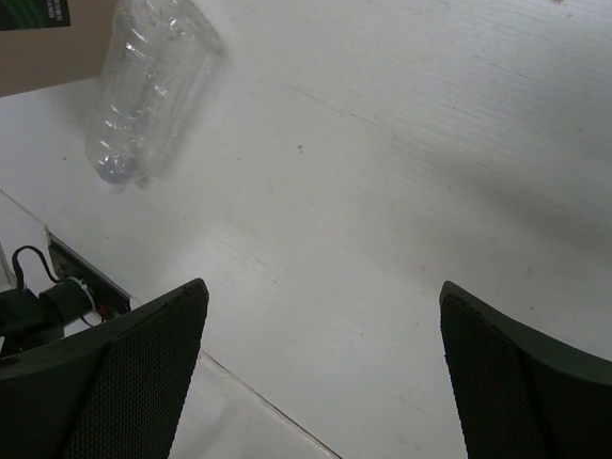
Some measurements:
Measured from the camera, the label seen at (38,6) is 29 cm away.
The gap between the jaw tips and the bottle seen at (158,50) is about 24 cm.
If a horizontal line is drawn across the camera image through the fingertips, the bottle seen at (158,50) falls above it.
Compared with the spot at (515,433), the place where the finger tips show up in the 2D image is higher.
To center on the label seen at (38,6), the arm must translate left.
